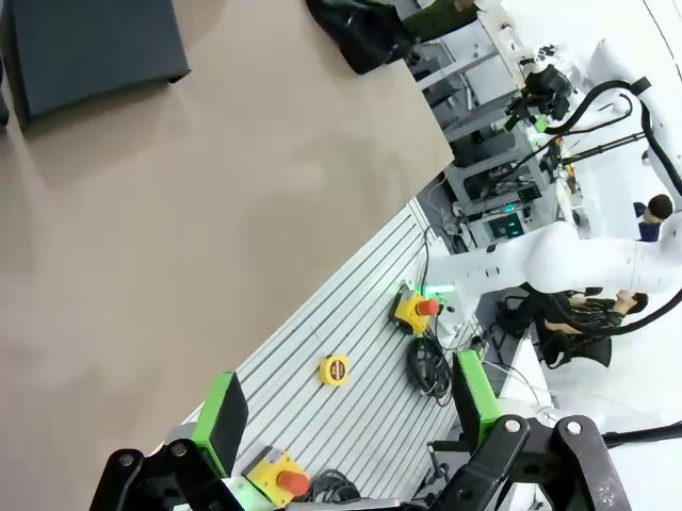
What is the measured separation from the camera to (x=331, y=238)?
626 millimetres

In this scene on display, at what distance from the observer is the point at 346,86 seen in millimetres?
742

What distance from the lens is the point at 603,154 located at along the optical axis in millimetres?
2413

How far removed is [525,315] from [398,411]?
2355 millimetres

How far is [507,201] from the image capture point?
2658mm

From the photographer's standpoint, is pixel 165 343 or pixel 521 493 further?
pixel 521 493

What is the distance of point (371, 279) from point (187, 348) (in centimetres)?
52.3

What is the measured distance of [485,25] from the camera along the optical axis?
1.880m

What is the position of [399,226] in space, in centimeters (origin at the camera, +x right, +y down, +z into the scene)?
(15.1, -9.2, 99.3)

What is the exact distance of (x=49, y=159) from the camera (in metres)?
0.341

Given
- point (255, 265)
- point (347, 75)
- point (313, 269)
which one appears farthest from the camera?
point (347, 75)

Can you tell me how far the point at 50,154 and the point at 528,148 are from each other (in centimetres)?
243.7

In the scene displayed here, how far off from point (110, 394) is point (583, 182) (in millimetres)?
3056

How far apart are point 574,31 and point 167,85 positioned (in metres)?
3.482

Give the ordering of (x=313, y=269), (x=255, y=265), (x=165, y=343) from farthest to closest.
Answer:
(x=313, y=269) → (x=255, y=265) → (x=165, y=343)

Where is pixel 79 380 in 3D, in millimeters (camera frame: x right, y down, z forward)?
(-273, 124, 328)

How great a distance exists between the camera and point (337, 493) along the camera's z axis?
65.8cm

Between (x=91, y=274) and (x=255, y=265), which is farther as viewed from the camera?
(x=255, y=265)

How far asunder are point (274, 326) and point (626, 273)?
2.269 feet

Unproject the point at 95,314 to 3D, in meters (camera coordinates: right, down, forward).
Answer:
(-0.263, 0.057, 0.357)

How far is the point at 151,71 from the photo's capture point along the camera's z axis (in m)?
0.382

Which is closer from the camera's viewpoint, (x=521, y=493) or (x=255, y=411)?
(x=255, y=411)

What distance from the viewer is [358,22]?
69.7 centimetres
